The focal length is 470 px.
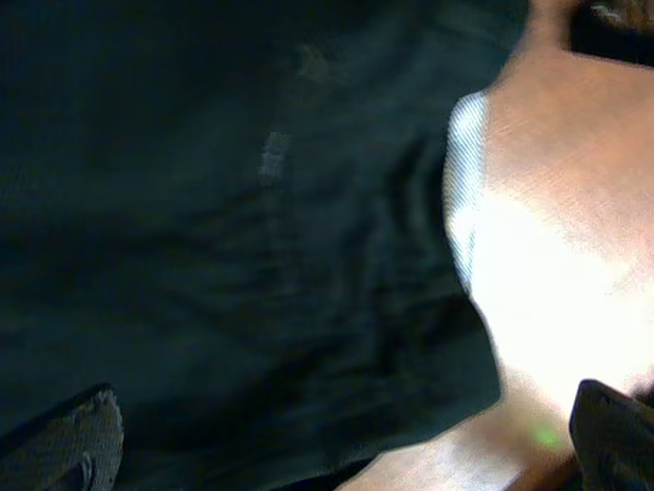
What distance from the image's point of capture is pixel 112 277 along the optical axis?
0.222 meters

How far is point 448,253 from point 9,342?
23.5 centimetres

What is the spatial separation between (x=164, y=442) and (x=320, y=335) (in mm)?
96

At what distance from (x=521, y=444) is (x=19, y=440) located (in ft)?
1.194

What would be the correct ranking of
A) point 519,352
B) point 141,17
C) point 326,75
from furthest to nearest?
point 519,352 > point 326,75 > point 141,17

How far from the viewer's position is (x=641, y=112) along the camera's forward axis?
35.7cm

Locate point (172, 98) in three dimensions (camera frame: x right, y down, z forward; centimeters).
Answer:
(-7.2, -6.9, 22.2)

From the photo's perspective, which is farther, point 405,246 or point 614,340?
point 614,340

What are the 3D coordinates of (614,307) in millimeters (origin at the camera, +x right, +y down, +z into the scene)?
(238, 52, 372)

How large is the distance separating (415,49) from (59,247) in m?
0.212

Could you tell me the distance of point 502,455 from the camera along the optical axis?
0.346 metres

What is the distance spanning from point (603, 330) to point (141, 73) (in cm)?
37.8

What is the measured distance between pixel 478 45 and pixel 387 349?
0.639ft

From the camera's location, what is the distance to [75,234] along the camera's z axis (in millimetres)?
215

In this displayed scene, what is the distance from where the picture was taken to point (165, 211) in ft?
0.750

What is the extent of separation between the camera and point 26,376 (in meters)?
0.214

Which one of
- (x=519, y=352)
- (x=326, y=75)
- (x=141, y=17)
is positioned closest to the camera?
(x=141, y=17)

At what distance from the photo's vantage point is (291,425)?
0.259 metres

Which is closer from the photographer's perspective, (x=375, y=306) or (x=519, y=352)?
(x=375, y=306)

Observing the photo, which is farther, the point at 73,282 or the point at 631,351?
the point at 631,351

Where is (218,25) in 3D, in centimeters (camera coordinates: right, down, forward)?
(-5.2, -10.5, 22.4)

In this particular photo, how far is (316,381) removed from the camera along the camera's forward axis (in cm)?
26.6

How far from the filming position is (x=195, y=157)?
0.230m
